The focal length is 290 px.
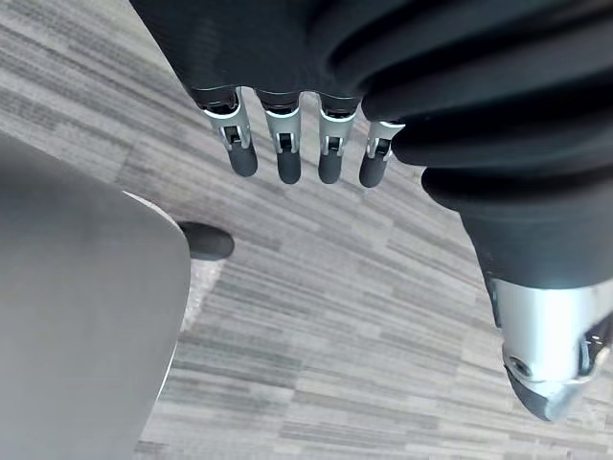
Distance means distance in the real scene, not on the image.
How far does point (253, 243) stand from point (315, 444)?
46.5 centimetres

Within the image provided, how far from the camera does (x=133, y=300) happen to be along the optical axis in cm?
12.9

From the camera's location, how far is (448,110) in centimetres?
6.2

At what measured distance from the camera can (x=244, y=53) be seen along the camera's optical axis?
7.7 cm

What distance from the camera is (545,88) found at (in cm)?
4.8

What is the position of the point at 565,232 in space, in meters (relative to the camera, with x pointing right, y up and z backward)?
(0.074, 0.002, -0.086)

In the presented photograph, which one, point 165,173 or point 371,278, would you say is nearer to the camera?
point 165,173

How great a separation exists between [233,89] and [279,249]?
51.6 cm

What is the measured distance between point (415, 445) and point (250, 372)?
1.643ft

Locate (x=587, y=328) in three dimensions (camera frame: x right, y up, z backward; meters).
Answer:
(0.104, -0.034, -0.110)

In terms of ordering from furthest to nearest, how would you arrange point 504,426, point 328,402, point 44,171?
point 504,426, point 328,402, point 44,171

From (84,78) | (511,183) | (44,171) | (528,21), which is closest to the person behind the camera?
(528,21)

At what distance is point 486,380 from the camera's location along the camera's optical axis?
852mm

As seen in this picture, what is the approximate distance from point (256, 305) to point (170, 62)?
0.546 meters

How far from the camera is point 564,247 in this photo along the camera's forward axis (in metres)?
0.090

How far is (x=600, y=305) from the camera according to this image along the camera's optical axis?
0.105 metres

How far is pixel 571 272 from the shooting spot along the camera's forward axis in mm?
96

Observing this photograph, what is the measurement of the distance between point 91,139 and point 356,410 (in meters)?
0.764

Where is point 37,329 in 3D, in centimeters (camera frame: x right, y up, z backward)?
(-9.0, -2.9, -9.3)

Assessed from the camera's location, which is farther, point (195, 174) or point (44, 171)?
point (195, 174)

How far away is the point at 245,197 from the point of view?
578mm

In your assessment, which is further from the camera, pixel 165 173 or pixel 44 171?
pixel 165 173

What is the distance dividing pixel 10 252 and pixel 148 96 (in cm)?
52.6
